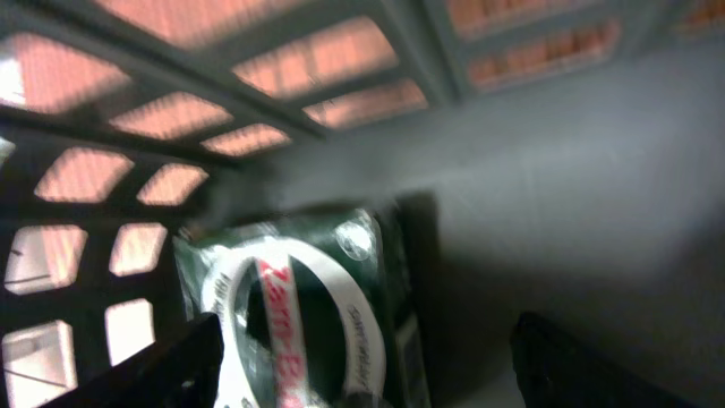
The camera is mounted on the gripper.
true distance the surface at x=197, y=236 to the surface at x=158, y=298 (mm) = 35
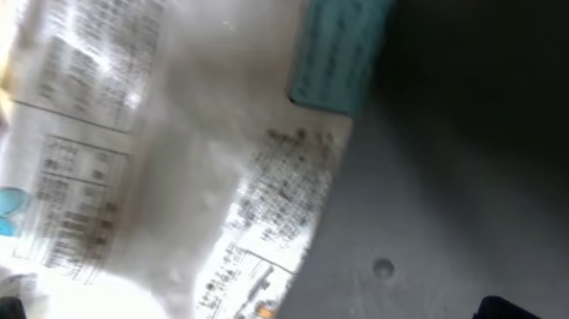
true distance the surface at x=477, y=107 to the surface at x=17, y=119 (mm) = 121
